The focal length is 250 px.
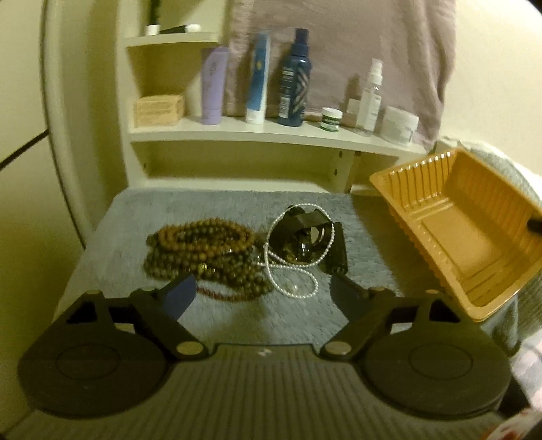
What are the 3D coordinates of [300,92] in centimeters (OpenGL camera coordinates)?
(5.1, 17.5, -33.1)

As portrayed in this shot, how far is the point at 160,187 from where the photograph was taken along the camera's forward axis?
357 mm

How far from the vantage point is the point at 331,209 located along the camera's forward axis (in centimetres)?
36.3

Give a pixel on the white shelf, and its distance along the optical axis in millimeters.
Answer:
[271,135], 326 millimeters

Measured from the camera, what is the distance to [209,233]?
277 millimetres

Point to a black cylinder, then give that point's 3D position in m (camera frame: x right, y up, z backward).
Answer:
(337, 254), at (0.080, -0.043, -0.267)

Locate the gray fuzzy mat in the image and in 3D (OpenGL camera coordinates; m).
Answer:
[217, 210], at (-0.063, 0.006, -0.332)

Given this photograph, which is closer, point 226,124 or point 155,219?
point 155,219

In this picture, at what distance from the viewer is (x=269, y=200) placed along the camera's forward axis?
364mm

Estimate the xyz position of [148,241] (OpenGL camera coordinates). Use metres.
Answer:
(-0.131, -0.030, -0.265)

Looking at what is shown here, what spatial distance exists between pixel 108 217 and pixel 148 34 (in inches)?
9.83

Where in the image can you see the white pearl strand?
(291,271)

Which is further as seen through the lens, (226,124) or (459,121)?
(459,121)

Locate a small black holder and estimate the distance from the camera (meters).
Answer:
[305,234], 0.259 meters

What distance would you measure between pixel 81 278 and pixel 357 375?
272 mm

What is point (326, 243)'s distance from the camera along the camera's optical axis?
273mm

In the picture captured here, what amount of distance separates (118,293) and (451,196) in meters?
0.517

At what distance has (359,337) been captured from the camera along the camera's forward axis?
0.062m

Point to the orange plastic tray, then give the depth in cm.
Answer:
[467, 237], 29.8 cm

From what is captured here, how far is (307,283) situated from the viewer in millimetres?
248

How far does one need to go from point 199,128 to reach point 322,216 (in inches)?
7.70

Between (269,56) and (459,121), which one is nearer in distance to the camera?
(269,56)

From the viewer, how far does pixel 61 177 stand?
0.345 meters
